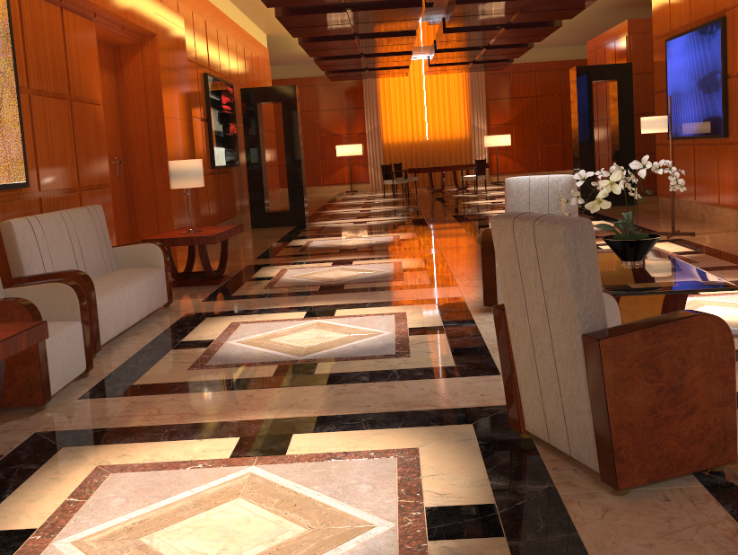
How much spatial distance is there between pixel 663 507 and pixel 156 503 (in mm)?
1781

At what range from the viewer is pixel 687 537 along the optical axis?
2.46 m

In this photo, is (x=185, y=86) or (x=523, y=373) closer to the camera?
(x=523, y=373)

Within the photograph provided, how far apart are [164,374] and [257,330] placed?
3.76 ft

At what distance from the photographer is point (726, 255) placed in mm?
7761

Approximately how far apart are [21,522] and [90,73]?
545 cm

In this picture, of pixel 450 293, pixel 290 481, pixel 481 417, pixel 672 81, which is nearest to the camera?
pixel 290 481

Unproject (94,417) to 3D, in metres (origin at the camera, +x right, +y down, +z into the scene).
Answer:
(-1.37, 0.70, 4.05)

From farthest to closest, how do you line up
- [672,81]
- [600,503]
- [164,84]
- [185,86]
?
[672,81] → [185,86] → [164,84] → [600,503]

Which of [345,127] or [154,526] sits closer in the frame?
[154,526]

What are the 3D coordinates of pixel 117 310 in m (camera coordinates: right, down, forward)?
(-1.76, 0.23, 5.62)

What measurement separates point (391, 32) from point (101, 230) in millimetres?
9041

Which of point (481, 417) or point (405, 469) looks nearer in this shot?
point (405, 469)

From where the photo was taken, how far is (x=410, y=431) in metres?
3.53

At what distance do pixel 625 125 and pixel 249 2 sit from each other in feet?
23.9

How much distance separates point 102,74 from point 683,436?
774cm

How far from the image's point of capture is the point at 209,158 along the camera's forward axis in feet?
39.5

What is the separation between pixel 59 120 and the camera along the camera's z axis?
6.67 m

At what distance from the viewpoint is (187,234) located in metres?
7.86

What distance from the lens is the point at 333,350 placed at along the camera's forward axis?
16.6 ft

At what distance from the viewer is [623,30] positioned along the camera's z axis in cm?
1567

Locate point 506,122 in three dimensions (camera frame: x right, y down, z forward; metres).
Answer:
(4.40, -4.96, 25.17)

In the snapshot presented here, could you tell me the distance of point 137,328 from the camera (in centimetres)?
617
